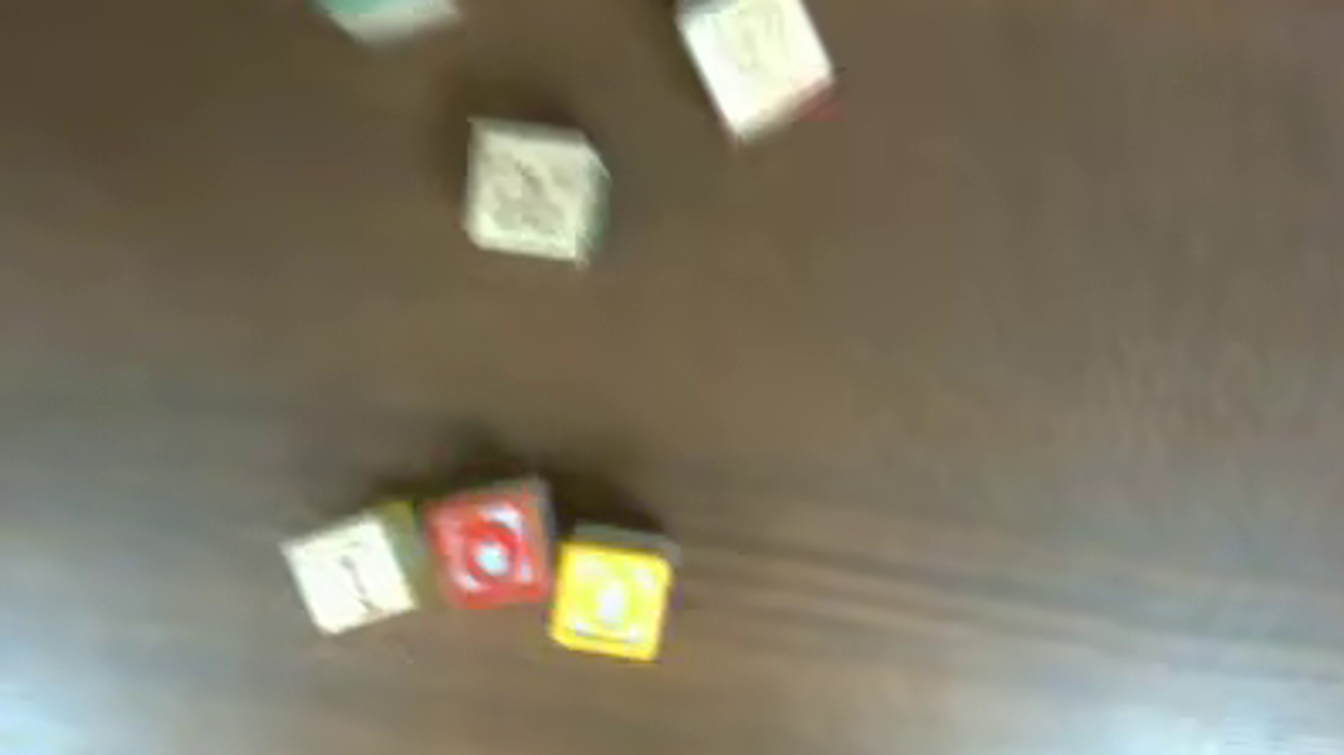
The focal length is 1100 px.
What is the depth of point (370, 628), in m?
0.357
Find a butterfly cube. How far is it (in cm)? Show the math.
Position in the image: (746, 25)
Opposite edges: (703, 73), (809, 20)
Span in pixels = sqrt((809 - 703)^2 + (73 - 20)^2) = 119 px
Physical span: about 2.9 cm
Distance from the camera = focal length * physical span / span in pixels = 1100 * 2.9 / 119 = 26.8 cm
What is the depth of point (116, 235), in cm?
33.9
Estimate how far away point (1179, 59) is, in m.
0.292
